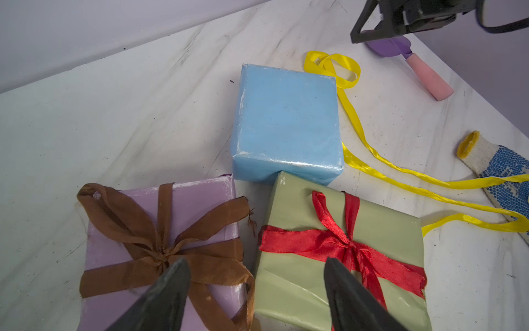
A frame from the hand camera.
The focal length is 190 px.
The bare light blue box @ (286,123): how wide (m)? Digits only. 0.130
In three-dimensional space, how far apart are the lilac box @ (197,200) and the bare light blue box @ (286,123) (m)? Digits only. 0.130
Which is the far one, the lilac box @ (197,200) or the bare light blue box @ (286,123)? bare light blue box
